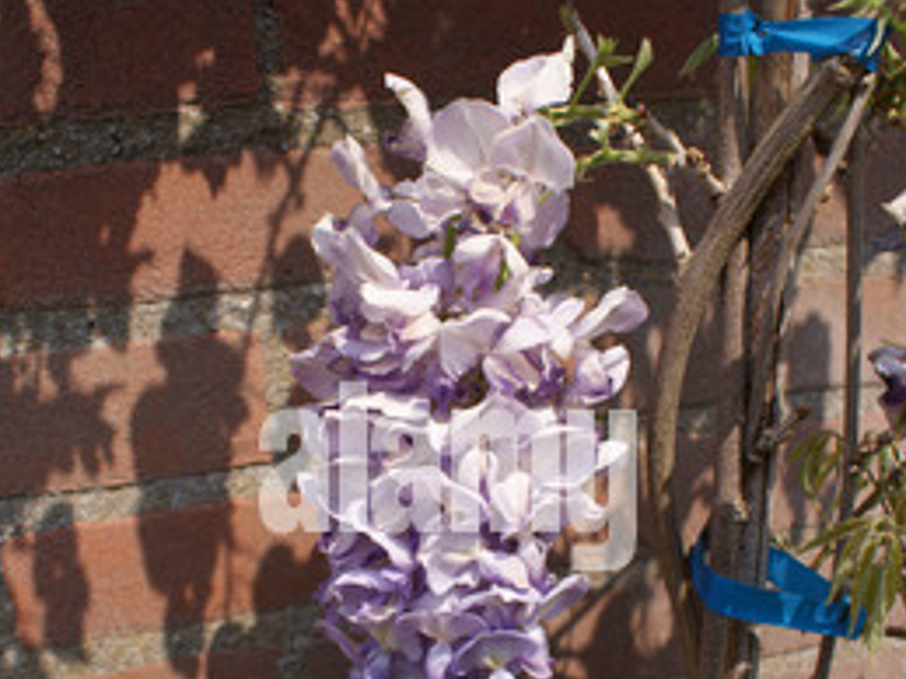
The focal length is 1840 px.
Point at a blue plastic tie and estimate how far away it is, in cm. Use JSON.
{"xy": [802, 36], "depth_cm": 56.6}
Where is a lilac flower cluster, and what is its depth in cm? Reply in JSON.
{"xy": [453, 407], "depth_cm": 57.2}
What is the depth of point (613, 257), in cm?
75.5
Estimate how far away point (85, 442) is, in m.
0.706
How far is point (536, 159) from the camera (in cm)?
56.3
